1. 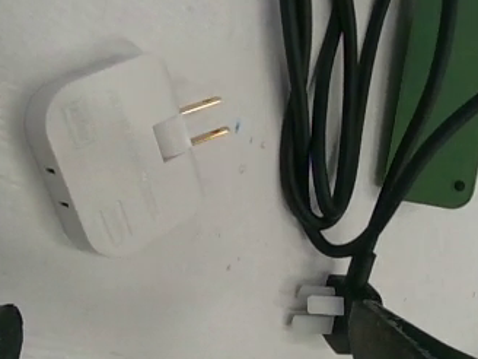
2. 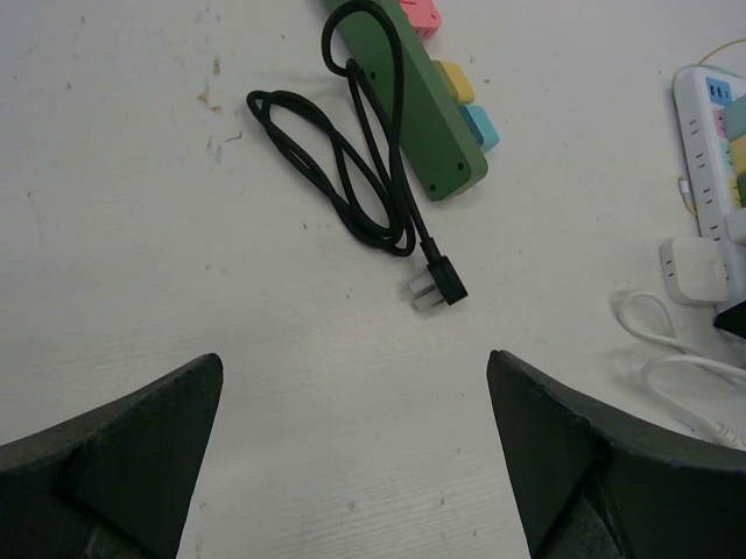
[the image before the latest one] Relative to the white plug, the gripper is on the right.
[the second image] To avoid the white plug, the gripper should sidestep left.
